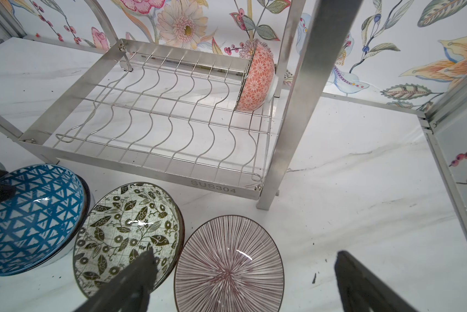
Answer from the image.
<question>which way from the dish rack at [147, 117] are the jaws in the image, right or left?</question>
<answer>right</answer>
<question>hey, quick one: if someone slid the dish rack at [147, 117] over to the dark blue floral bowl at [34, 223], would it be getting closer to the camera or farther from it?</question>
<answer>closer</answer>
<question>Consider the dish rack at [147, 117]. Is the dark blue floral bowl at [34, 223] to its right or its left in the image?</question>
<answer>left</answer>
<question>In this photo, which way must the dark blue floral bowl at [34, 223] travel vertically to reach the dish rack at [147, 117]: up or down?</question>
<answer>up</answer>
